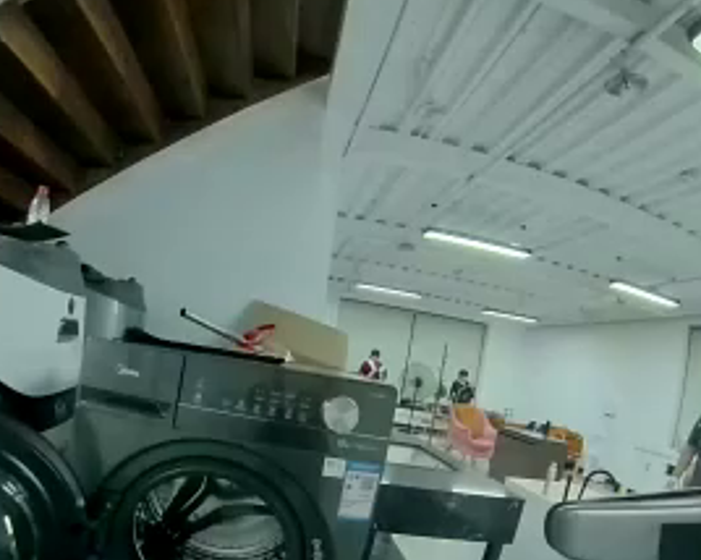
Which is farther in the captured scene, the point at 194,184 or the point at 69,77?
the point at 194,184

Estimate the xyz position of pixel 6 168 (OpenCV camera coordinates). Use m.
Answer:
(-1.687, -0.690, 1.559)

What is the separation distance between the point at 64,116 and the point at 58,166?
1.261 ft

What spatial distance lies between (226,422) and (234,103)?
85.93 inches

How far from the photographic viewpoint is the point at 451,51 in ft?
7.962

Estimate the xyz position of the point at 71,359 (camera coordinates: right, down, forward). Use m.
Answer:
(-0.803, 0.210, 0.946)

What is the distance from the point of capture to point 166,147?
219.9 centimetres

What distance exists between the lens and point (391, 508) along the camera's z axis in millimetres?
1111

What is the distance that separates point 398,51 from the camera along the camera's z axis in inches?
96.53

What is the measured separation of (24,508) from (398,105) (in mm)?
3187

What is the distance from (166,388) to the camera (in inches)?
25.37

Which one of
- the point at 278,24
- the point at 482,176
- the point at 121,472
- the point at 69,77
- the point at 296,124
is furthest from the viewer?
the point at 482,176

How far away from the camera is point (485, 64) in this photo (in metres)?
2.504

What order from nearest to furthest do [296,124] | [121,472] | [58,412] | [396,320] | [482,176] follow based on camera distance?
[121,472], [58,412], [296,124], [482,176], [396,320]

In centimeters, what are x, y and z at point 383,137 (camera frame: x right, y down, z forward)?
(29.3, -115.6, 336.6)

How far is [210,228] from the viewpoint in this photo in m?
2.231

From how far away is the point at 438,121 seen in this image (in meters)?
3.169

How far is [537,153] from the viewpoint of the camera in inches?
133.03

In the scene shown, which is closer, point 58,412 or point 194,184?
point 58,412

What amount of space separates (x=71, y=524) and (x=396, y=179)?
391.1cm

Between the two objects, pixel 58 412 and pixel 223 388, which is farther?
pixel 58 412

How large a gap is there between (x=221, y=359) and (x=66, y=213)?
6.565 ft

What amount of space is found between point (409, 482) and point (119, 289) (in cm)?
143.2
